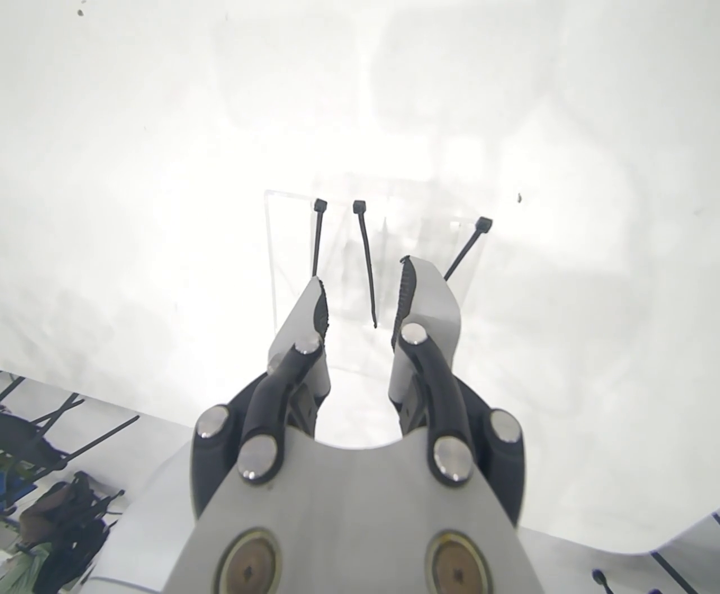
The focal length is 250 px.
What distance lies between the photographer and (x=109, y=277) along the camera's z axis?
206mm

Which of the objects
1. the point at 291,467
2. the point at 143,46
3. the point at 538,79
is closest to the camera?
the point at 291,467

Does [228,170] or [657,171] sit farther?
[228,170]

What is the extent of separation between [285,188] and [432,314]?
0.346 feet

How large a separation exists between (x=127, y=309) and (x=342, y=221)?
8.86 inches

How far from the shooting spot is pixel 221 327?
0.668ft

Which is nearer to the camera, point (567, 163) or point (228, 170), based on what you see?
point (567, 163)

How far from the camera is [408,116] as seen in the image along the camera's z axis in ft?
0.369

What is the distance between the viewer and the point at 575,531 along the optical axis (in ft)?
0.716

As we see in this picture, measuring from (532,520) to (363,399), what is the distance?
0.632 ft

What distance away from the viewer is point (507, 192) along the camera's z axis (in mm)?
120

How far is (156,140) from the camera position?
142 millimetres

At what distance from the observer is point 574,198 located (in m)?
0.115

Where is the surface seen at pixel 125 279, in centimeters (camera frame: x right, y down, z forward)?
(-20.5, 0.1, 20.4)

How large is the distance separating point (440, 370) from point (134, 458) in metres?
4.708

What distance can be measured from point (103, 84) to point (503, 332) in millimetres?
263

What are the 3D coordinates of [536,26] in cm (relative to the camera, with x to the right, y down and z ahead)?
(5.9, -9.4, 9.3)

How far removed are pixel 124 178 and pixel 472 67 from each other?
208 millimetres

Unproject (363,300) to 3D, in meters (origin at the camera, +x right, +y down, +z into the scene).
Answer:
(-0.009, 0.014, 0.162)

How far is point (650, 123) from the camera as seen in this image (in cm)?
9.8

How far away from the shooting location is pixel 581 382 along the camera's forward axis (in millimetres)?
154

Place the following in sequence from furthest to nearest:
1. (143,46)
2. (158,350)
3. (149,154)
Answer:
(158,350), (149,154), (143,46)

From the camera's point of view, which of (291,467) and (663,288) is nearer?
(291,467)
